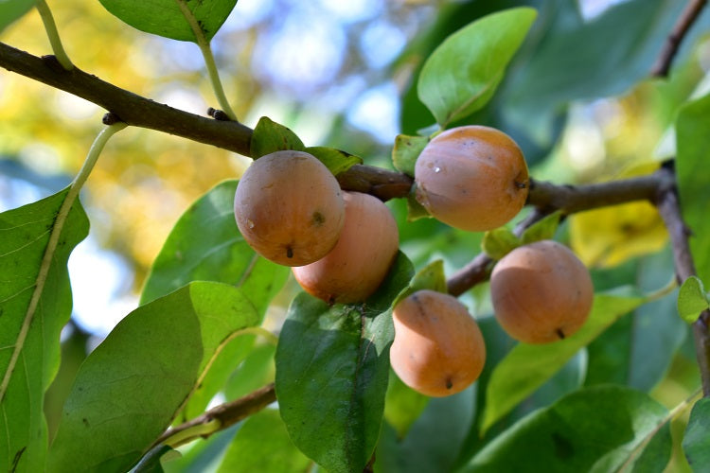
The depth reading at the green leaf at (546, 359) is 47 cm.
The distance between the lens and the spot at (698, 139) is 48 cm.
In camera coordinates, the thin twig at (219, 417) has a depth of 41 cm.
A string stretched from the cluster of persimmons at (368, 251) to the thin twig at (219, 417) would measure 9 cm.
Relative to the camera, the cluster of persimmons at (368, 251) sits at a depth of 36 cm.
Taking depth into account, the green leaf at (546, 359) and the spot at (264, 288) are 11 cm apart.
